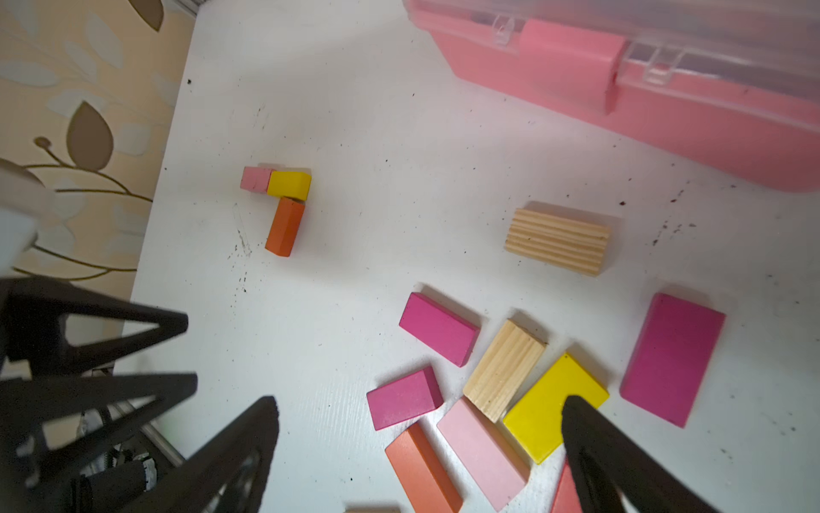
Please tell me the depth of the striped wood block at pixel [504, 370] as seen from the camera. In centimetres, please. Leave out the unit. 19.5
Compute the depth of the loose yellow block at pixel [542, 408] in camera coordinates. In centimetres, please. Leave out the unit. 18.1
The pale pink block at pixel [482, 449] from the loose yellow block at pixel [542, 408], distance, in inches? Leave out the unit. 1.9
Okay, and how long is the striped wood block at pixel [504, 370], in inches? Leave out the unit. 2.4
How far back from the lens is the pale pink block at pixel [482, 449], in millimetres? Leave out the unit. 194
